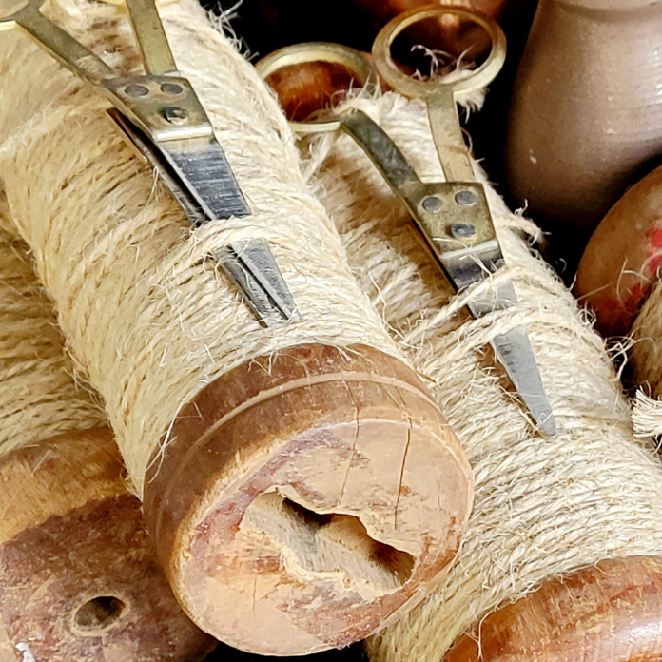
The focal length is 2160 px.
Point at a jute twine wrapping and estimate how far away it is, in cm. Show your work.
Location: (490, 424)
Edges: (386, 94), (556, 575)
Apparent size = √((556 − 386)² + (575 − 94)²) = 510 px
Actual size ≈ 10.0 cm
Depth = focal length × actual size / apparent size = 2160 × 10.0 / 510 = 42.4 cm
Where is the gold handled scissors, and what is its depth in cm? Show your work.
Location: (437, 202)
Edges: (377, 39), (554, 432)
Apparent size = √((554 − 377)² + (432 − 39)²) = 431 px
Actual size ≈ 8.9 cm
Depth = focal length × actual size / apparent size = 2160 × 8.9 / 431 = 44.6 cm
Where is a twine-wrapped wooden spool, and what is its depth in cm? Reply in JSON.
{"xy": [548, 566], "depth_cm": 39.8}
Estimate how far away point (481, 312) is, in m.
0.432
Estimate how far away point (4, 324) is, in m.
0.438
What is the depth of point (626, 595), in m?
0.391
